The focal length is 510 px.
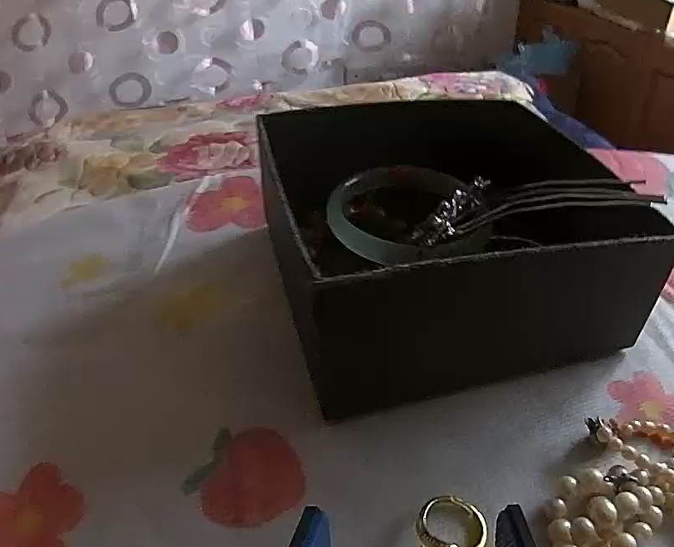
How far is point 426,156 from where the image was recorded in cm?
24.1

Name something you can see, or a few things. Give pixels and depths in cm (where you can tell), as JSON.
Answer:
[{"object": "black box", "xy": [457, 276], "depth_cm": 13.1}, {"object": "hair comb", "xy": [549, 202], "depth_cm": 17.2}, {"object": "gold ring", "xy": [453, 535]}, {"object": "green bangle", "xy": [370, 227]}]

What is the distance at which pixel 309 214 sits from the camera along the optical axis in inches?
9.09

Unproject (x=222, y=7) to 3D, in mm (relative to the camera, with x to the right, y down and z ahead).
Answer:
(-442, -996, 1674)

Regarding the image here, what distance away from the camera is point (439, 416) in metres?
0.16

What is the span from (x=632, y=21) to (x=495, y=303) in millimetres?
1817

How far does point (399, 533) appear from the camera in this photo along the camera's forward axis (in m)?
0.13

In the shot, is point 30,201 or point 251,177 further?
point 30,201

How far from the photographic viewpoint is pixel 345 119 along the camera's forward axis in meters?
0.23

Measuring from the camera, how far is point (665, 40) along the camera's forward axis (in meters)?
1.28

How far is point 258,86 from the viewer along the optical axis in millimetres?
1907

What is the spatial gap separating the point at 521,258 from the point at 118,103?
1.97 m

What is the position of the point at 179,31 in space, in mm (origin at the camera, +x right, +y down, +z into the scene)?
(-593, -913, 1678)

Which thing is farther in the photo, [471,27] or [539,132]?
[471,27]

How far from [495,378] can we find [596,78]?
6.067ft

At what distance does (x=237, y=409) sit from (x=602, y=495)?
118 mm

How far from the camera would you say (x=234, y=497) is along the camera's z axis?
0.14 metres

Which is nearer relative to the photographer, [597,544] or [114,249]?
[597,544]
